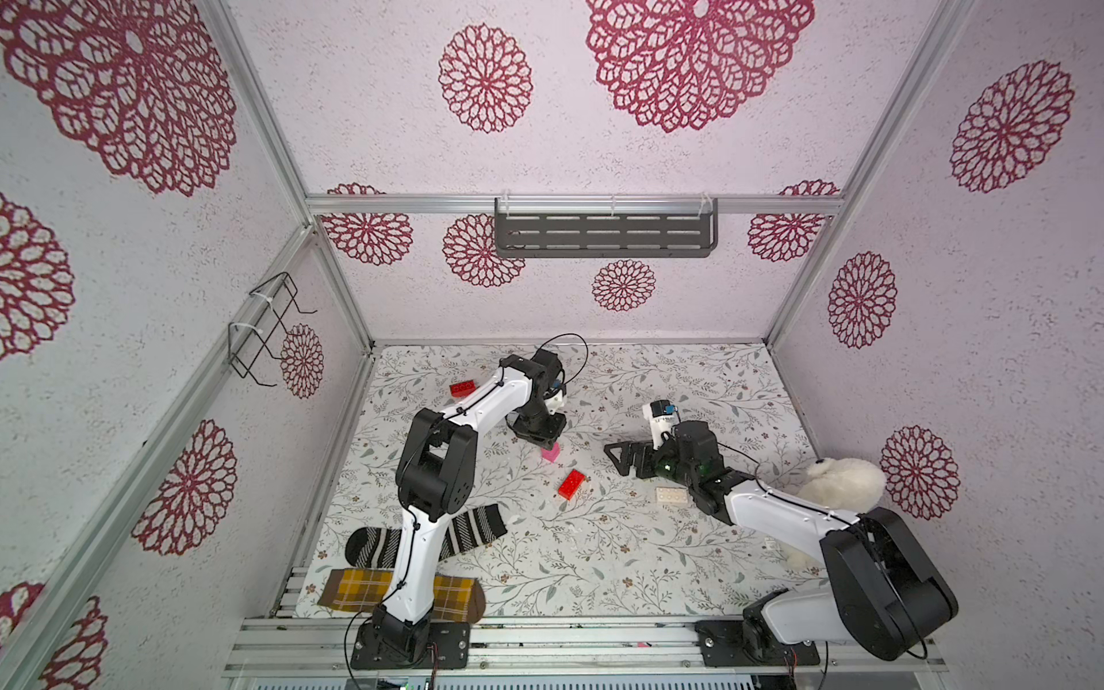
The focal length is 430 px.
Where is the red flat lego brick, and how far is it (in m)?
(575, 480), 0.946 m
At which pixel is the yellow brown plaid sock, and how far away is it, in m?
(458, 599), 0.804 m
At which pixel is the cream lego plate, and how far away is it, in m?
(662, 494), 0.924 m
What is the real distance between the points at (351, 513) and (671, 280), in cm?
95.7
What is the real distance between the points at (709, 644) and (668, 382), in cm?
61.2
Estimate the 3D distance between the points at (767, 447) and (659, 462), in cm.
39.6
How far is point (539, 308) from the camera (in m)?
1.200
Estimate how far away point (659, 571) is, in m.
0.843
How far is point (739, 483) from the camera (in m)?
0.652
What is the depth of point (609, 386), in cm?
114.4
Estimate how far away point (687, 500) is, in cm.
91.8
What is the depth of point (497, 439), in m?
1.037
